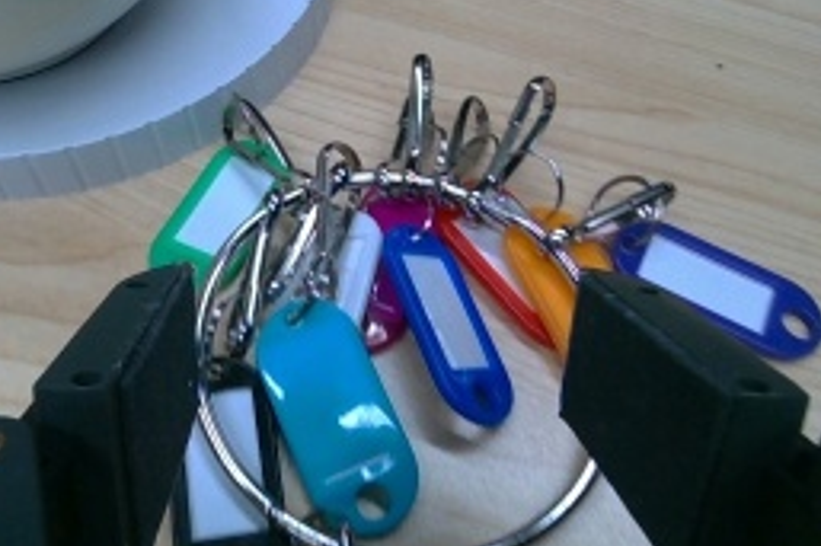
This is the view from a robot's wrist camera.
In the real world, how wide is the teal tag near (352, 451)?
0.020 meters
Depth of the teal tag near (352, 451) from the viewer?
0.132 meters
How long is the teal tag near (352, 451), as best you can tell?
0.047 meters
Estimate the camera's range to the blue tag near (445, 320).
0.144 meters
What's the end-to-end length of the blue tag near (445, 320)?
0.047 meters
